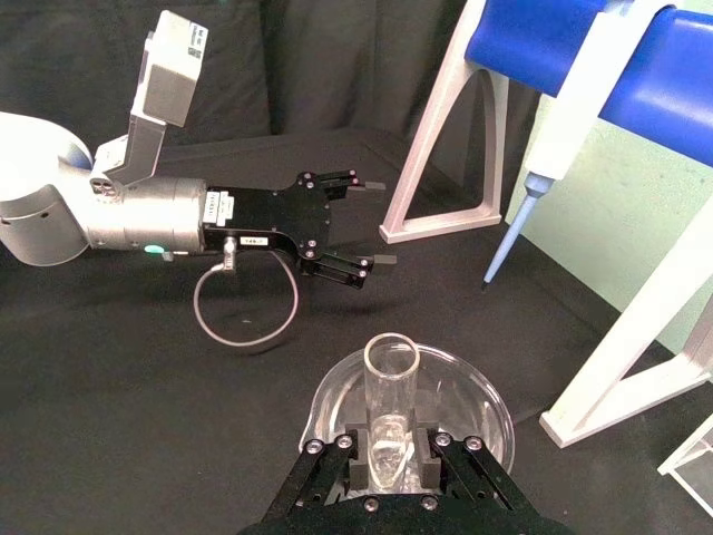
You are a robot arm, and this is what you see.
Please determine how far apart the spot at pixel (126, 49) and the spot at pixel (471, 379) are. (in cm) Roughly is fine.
65

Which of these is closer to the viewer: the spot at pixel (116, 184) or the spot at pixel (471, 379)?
spot at pixel (471, 379)

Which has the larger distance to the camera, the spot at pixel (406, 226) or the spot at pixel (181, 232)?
spot at pixel (406, 226)

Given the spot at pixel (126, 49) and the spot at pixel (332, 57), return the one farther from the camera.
spot at pixel (332, 57)

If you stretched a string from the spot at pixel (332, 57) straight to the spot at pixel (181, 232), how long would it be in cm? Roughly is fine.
53

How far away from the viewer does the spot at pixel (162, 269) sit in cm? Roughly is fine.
46

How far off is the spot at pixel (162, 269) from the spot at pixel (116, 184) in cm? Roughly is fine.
19

